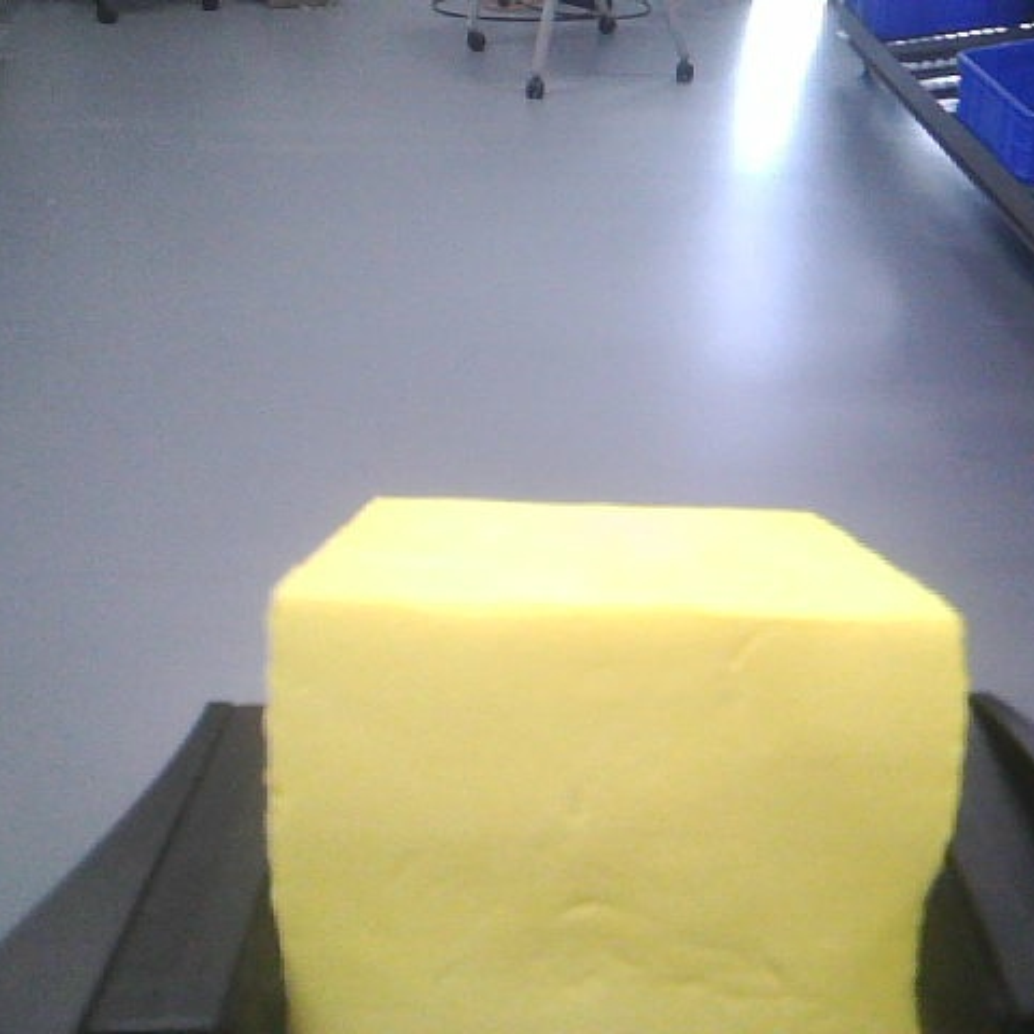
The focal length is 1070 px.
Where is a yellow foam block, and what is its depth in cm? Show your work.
Position in the image: (612, 774)
Edge pixels: (270, 766), (957, 766)
Apparent span = 957 - 270 = 687 px
Real span ≈ 5.5 cm
Depth = focal length · real span / apparent span = 1070 · 5.5 / 687 = 8.6 cm
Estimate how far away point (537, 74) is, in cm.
305.6
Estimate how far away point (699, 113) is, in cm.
303.6
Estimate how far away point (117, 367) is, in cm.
192.7
